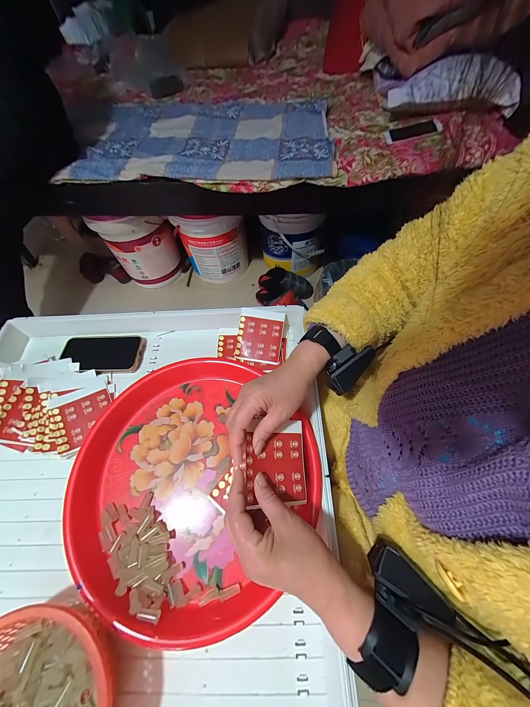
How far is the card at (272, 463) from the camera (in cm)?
30.4
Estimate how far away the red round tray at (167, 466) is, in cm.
34.9
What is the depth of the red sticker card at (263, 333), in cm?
45.0
